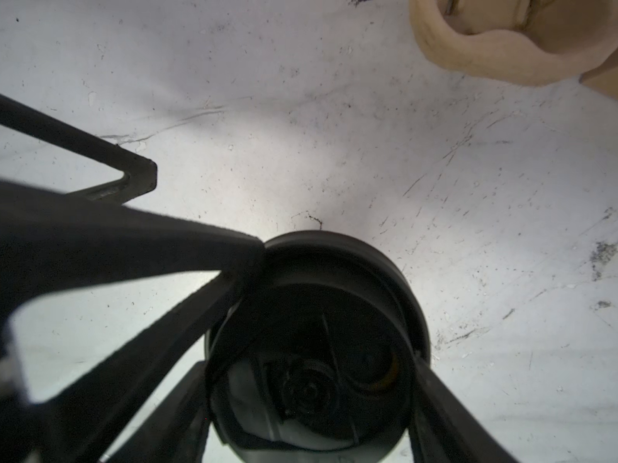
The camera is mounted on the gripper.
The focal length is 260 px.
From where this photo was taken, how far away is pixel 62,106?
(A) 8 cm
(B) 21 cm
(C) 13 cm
B
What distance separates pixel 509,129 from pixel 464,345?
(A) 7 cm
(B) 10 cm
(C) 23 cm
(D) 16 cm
D
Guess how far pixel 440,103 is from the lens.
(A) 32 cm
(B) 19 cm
B
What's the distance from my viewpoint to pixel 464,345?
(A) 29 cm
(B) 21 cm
B
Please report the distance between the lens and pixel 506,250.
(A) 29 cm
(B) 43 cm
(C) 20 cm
C
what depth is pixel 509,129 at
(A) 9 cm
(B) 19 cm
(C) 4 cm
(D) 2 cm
B
